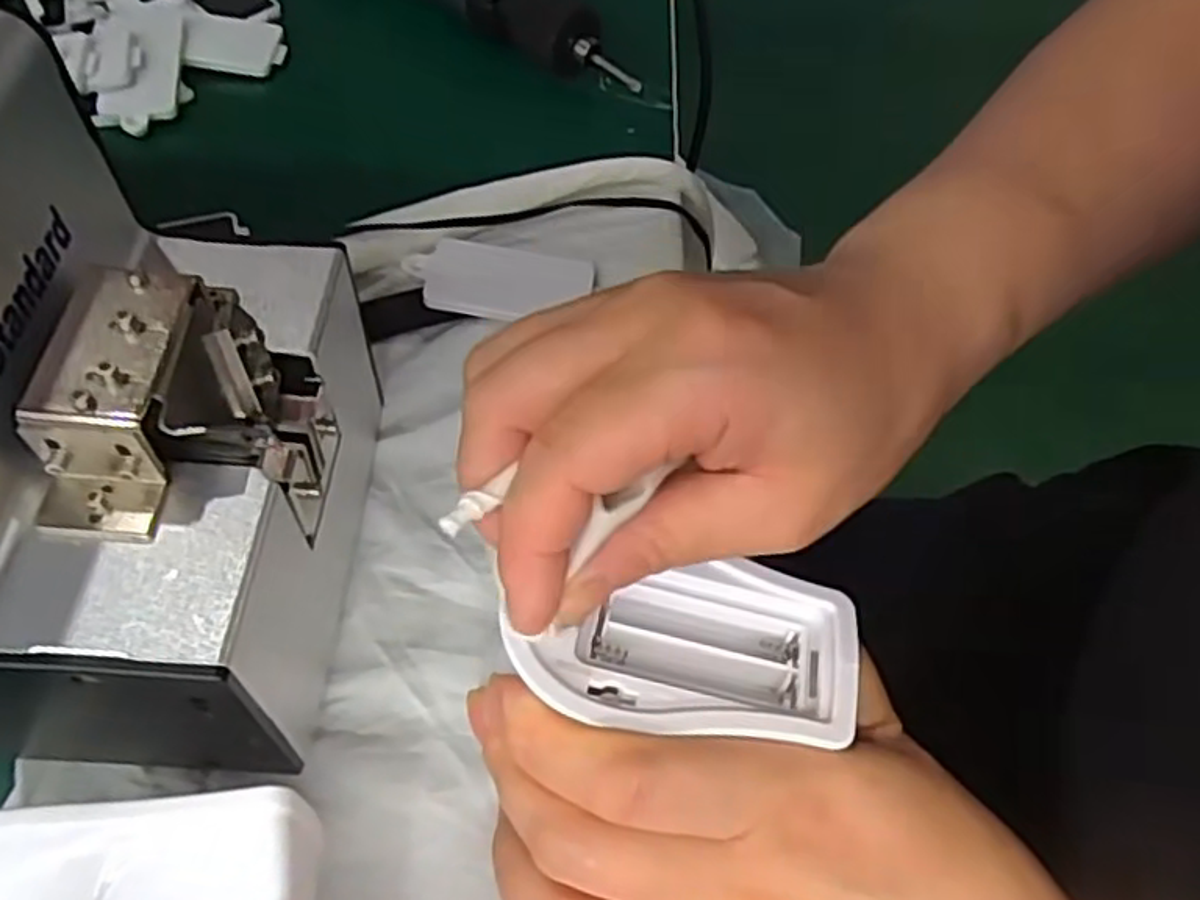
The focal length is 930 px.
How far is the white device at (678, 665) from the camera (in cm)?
23.6
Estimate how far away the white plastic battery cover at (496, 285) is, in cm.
34.4
